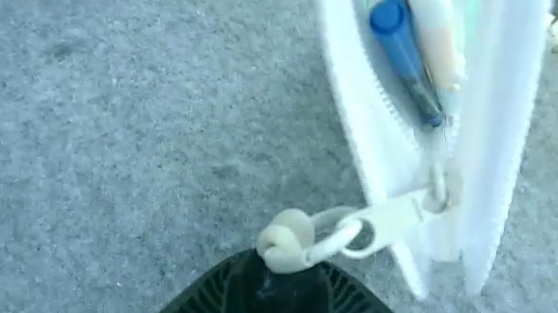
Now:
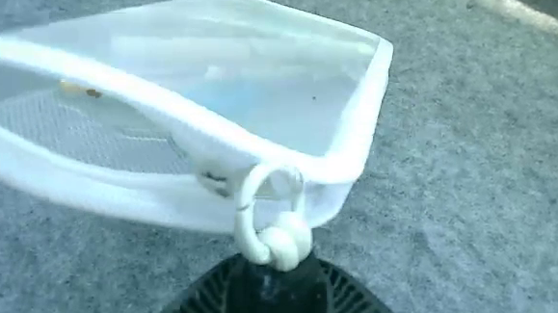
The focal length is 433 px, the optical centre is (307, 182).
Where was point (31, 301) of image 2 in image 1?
[104, 248]
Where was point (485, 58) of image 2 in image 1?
out of view
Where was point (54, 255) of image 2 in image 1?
[130, 210]
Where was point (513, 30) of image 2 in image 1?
out of view
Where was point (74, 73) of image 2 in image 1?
moved
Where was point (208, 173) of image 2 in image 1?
moved
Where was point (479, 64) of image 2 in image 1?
[554, 110]
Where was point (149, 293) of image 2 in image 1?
[212, 263]
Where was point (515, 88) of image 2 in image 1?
out of view
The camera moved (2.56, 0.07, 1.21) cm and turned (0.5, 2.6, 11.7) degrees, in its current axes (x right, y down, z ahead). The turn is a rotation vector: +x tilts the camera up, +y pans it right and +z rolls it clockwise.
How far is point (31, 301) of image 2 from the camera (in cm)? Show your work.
In image 1: (104, 248)
Lens distortion: small
With the camera's turn undone = (104, 248) rotated by (-0.5, -2.6, -11.7) degrees = (98, 296)
Shift in x = 98 - 31 = 67 px
Pixels from centre = 98 - 307 = -209 px
Depth = (focal length * move right - pixels from centre * move ahead) / shift = (433 * 2.56 - (-209) * 1.21) / 67 = (1108.48 - (-252.89)) / 67 = 1361.37 / 67 = 20.3 cm
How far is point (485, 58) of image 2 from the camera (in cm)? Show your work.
In image 1: out of view, so can't triangulate
Depth by eye: about 28.6 cm
